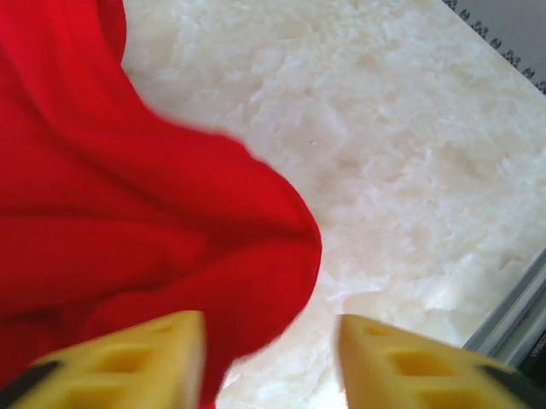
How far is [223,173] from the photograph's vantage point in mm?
227

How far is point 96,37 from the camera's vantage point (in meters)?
0.254

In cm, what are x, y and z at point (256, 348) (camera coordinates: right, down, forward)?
(-0.7, 9.5, 22.6)

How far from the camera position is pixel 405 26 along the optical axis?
1.273ft

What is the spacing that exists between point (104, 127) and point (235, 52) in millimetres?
157

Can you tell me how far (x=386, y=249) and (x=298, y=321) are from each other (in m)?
0.098

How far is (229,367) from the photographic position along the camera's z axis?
22.6 cm

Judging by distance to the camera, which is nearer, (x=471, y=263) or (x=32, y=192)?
(x=32, y=192)

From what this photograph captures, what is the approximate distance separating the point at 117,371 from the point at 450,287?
28.0cm

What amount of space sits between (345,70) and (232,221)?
0.716ft

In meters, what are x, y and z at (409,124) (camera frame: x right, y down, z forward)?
(0.142, -0.083, 0.335)

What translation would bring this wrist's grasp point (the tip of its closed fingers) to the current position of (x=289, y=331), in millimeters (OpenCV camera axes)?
(15, 56, 150)

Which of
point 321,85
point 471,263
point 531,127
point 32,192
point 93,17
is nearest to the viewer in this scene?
point 32,192

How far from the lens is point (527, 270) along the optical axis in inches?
11.75

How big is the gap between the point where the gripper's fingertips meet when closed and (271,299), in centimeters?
13.2

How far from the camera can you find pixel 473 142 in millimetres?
342

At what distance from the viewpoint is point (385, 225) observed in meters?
0.289

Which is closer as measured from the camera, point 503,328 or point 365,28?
point 503,328

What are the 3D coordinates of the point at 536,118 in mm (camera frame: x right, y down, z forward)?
(300, -99, 371)

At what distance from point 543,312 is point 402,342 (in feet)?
0.991

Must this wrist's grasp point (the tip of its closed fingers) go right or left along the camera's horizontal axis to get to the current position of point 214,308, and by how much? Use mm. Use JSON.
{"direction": "left", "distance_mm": 33}

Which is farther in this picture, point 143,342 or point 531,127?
point 531,127

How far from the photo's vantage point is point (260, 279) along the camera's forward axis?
8.75 inches

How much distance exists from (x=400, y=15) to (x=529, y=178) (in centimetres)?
23.2

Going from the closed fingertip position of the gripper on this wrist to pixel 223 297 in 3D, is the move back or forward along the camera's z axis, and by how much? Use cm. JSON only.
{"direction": "forward", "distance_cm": 11.5}

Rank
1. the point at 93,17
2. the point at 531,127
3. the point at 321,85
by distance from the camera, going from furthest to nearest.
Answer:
1. the point at 531,127
2. the point at 321,85
3. the point at 93,17

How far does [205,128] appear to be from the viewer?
29.3 centimetres
